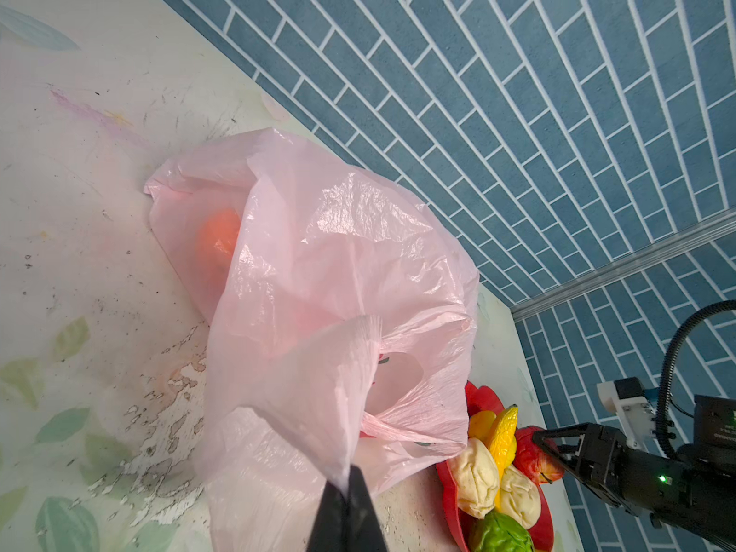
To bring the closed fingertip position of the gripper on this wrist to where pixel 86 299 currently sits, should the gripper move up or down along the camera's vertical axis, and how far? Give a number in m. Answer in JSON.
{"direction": "up", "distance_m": 0.043}

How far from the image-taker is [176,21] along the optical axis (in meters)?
0.44

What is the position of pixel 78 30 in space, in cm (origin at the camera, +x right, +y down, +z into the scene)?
(-30.0, -23.7, 31.6)

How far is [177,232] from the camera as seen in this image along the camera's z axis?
271mm

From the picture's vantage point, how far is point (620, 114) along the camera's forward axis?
61.2 centimetres

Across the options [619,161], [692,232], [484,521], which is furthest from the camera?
[692,232]

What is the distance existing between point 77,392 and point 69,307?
0.06 metres

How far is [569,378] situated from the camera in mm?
843

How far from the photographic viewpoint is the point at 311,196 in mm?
256

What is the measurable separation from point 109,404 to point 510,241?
840 mm

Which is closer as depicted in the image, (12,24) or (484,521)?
(12,24)

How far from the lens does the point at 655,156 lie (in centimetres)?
66.9

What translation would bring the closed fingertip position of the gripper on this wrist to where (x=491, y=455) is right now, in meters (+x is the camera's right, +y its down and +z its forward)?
(0.164, 0.155, 0.302)

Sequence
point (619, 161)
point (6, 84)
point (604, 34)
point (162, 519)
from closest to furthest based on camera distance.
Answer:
point (162, 519) → point (6, 84) → point (604, 34) → point (619, 161)

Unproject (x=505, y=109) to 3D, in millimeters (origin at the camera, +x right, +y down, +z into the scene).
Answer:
(239, -273, 597)

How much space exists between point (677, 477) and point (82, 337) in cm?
56.0

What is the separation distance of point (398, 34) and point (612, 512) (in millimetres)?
955

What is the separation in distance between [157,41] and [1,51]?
0.18m

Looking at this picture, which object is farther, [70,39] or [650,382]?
[650,382]

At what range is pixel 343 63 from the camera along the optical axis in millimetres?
535

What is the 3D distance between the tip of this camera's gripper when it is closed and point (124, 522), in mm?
185

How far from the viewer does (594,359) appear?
2.715ft

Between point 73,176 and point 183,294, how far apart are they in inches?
4.89

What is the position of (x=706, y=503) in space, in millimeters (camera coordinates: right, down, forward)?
(323, 204, 308)

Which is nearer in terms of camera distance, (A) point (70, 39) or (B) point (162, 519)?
(B) point (162, 519)

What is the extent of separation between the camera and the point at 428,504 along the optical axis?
36.0cm

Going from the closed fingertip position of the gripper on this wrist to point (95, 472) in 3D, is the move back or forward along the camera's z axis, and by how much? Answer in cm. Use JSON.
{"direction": "forward", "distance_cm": 8.2}
